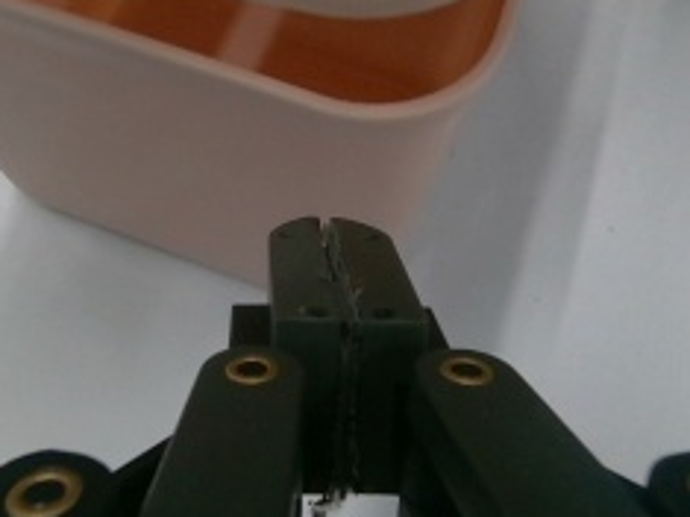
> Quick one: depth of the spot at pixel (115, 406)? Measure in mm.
211 millimeters
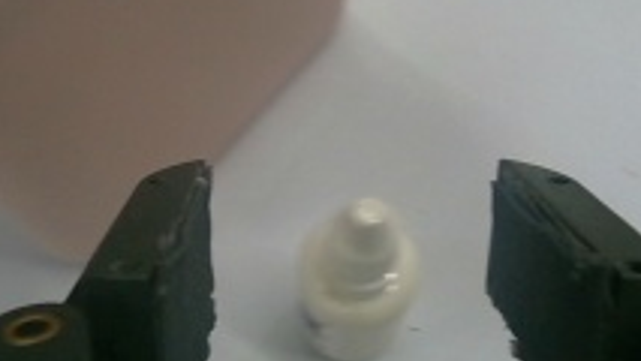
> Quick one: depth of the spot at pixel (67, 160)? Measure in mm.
158 millimeters
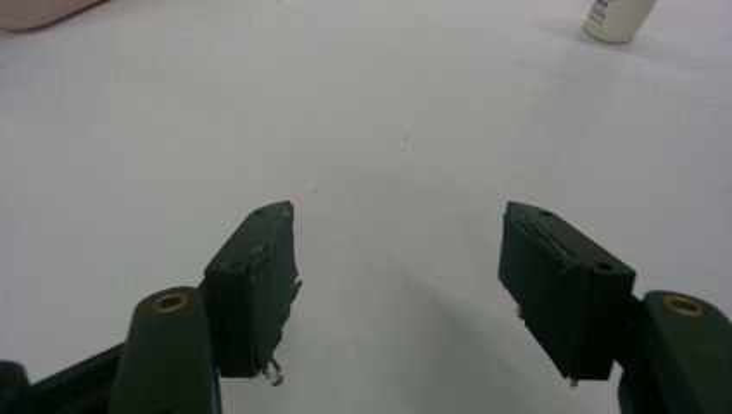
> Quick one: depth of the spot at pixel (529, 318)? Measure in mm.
85 millimeters
